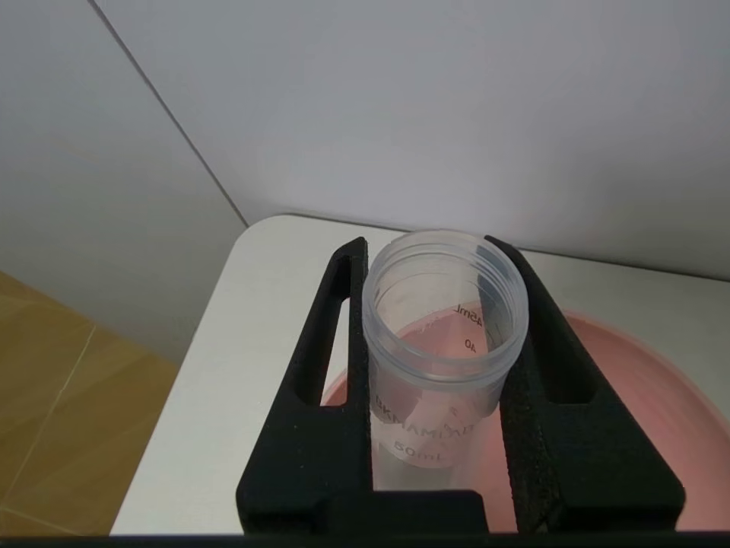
What's the camera depth reading for point 91,281? Spell it out.
Answer: Fifty-seven centimetres.
What's the camera depth reading for point 305,160? Spell it out.
Answer: Twenty-four centimetres.
What's the camera depth reading for point 112,263? Spell it out.
Answer: Forty-eight centimetres.
What's the camera depth reading for point 254,140? Spell it out.
Answer: Twenty-four centimetres.
What's the camera depth reading for point 635,186? Spell it out.
Answer: Twenty centimetres.
What's the camera depth reading for point 661,482? Spell it out.
Answer: Six centimetres.
